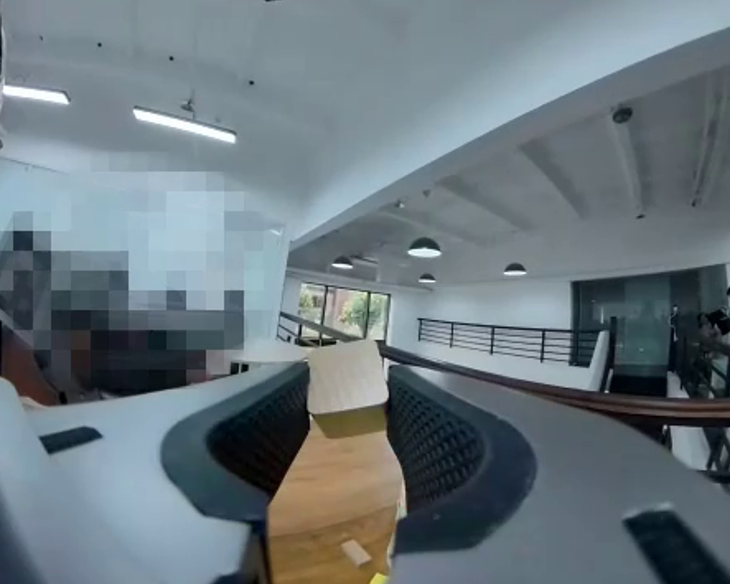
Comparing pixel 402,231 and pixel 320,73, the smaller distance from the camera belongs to pixel 320,73.
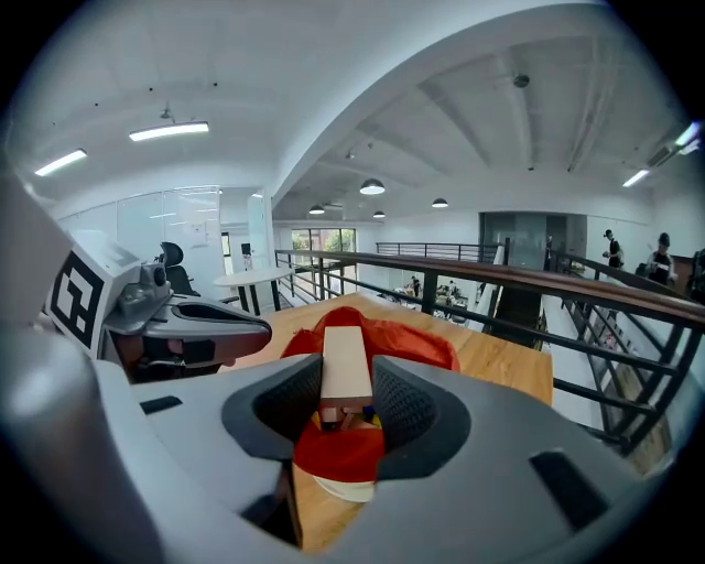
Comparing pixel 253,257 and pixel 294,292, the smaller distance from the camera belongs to pixel 294,292.
